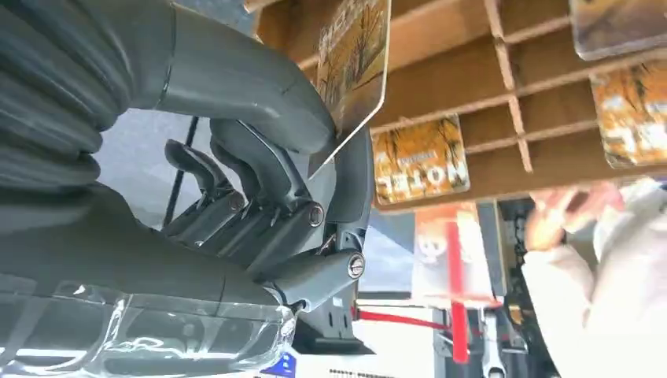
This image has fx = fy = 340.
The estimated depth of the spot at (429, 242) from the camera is 0.36 m.
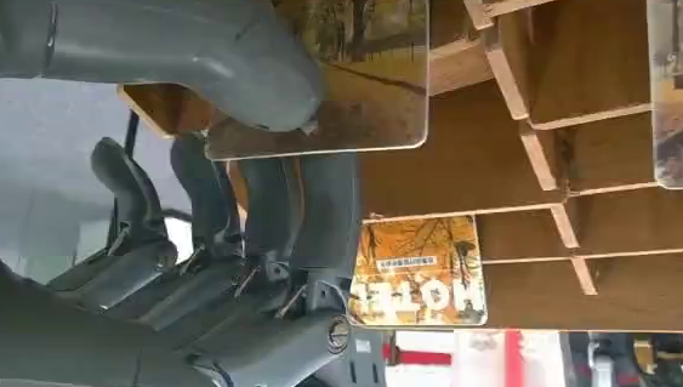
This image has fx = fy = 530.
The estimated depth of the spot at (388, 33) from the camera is 0.12 m.
